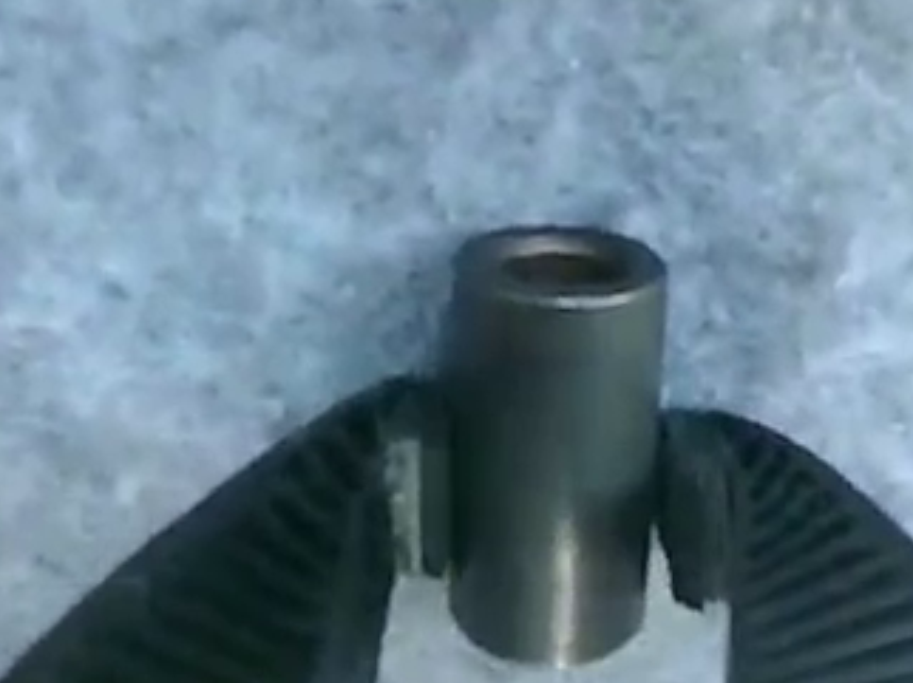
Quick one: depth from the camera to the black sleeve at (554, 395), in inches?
4.1 inches
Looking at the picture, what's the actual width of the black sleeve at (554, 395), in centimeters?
1.8 centimeters
